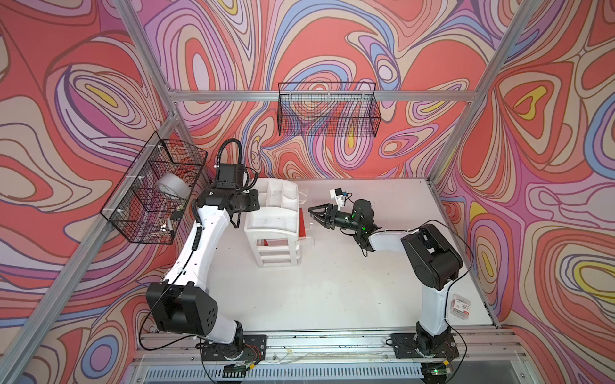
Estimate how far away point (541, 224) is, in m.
0.677
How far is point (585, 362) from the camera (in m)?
0.575
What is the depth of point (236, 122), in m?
1.021
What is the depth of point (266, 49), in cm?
81.6
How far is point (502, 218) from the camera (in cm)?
80.8
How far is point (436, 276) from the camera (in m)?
0.516
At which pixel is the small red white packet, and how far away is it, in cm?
(460, 306), 81.1 cm
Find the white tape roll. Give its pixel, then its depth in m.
(172, 185), 0.749 m
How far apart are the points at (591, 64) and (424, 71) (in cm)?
43.1
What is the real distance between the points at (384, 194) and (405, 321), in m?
0.583
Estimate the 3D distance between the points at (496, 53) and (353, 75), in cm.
48.3
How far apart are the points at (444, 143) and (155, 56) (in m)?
1.223
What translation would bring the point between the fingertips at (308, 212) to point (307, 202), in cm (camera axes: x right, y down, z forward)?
-0.4, -3.8, 8.4
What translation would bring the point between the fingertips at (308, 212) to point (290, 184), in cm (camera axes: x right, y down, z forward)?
-7.0, -10.6, 2.1
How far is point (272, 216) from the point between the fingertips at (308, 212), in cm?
13.5
